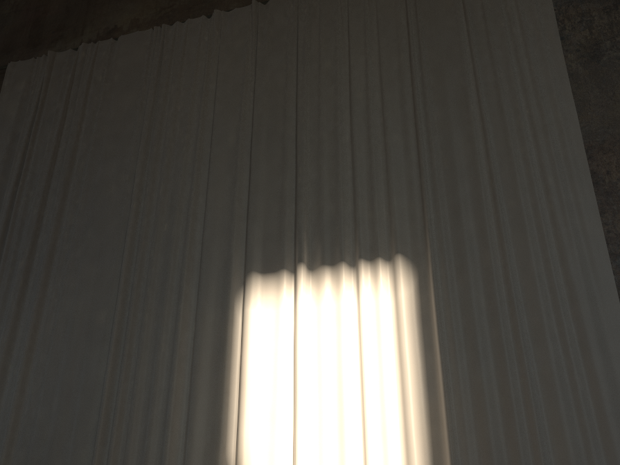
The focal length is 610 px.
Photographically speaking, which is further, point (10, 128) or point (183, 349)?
point (10, 128)

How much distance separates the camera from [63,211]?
7.87 metres

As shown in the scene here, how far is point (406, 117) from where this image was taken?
7152 millimetres

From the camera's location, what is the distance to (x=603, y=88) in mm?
6859

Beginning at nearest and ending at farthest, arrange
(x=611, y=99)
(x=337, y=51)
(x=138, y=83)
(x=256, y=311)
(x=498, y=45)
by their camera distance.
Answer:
(x=256, y=311) → (x=611, y=99) → (x=498, y=45) → (x=337, y=51) → (x=138, y=83)

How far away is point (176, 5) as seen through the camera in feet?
31.5

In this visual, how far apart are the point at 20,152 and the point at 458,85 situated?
231 inches

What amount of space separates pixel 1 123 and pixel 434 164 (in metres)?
6.35

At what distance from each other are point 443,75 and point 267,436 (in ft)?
14.8

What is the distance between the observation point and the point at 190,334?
650cm

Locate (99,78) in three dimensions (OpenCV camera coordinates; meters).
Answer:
(-2.99, -2.16, 8.97)

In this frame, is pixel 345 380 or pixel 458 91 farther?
pixel 458 91

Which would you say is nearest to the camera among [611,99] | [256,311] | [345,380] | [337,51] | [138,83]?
[345,380]

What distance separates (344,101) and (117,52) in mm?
3707

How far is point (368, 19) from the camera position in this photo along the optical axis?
8139mm

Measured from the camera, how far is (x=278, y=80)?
315 inches

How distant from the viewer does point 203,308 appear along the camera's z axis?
651 centimetres

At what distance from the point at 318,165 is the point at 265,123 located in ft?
3.28

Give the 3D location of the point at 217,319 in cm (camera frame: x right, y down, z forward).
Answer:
(-99, 93, 644)

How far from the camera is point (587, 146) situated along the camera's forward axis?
6544mm

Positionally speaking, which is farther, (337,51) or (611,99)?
(337,51)

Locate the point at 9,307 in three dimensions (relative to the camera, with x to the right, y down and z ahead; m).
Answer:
(-3.62, 0.90, 7.23)

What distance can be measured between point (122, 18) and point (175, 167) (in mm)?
3439
